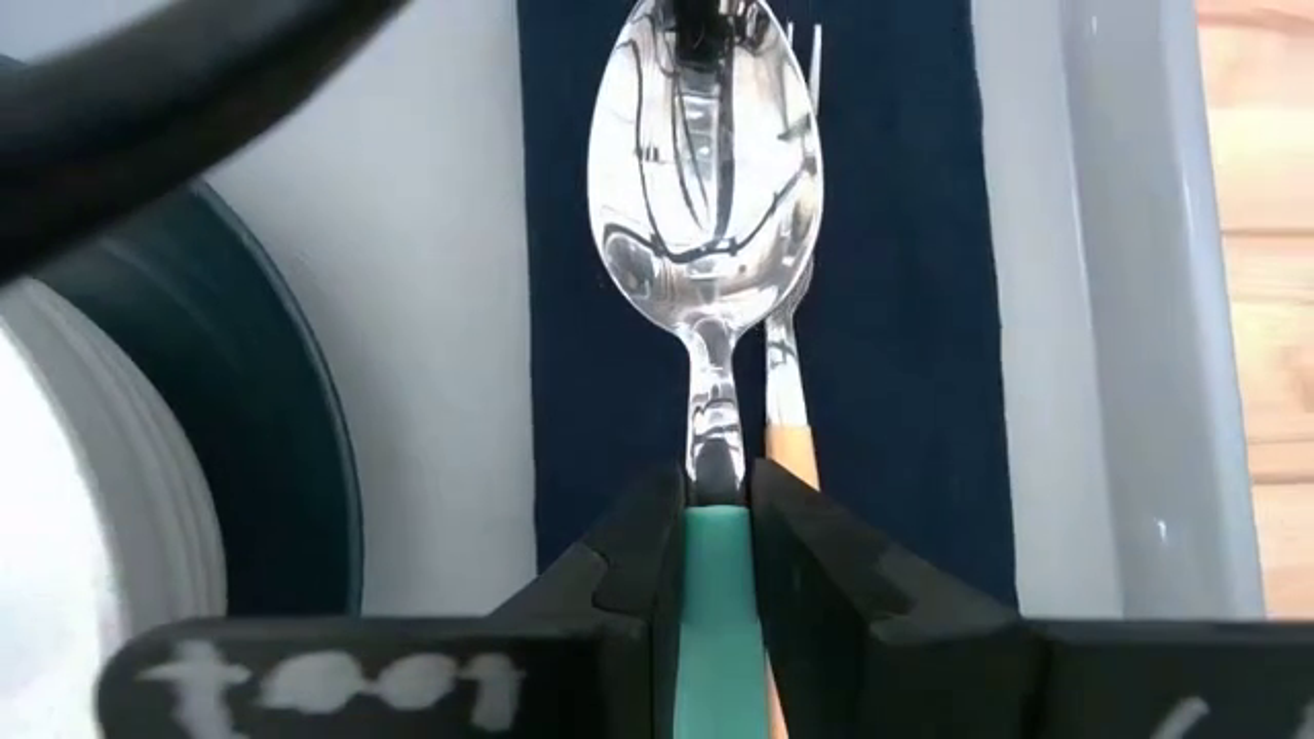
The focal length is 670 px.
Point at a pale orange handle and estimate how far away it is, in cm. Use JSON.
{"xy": [791, 440], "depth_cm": 16.2}
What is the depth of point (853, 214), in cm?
17.1
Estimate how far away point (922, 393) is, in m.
0.169
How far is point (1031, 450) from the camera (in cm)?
17.4
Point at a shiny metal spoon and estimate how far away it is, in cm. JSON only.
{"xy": [705, 146], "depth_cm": 11.4}
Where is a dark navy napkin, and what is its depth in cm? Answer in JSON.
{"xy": [900, 308], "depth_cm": 17.0}
